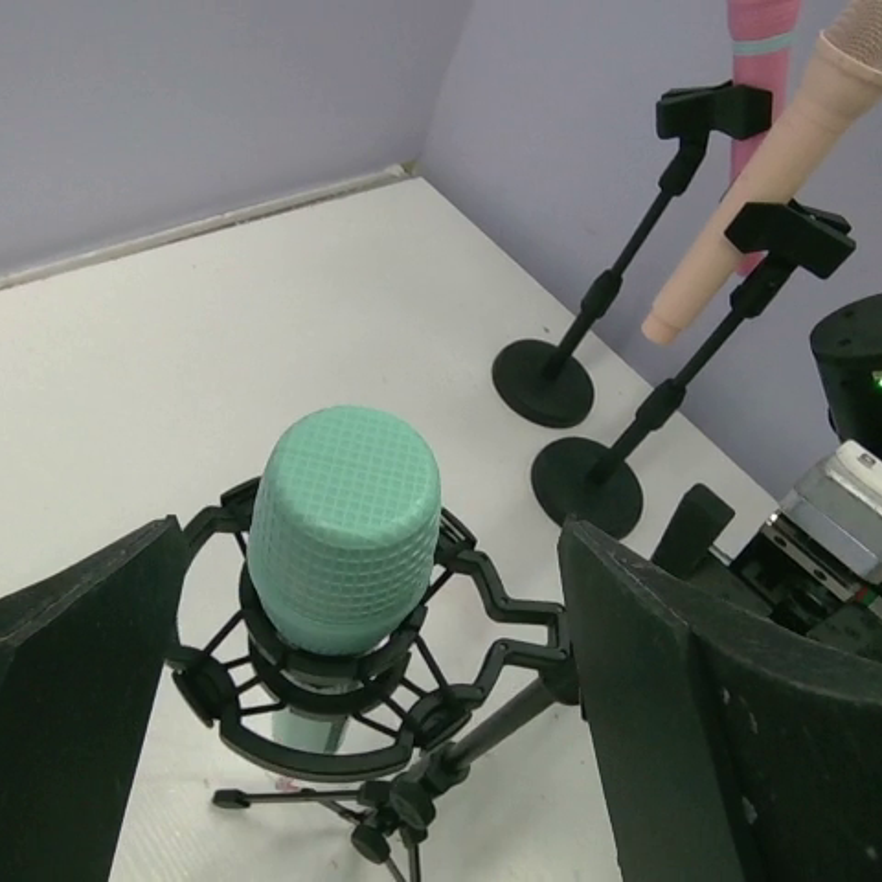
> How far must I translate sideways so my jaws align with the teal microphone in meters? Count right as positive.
-0.006
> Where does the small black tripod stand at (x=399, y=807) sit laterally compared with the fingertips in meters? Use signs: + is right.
0.005
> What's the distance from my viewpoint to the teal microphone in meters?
0.145
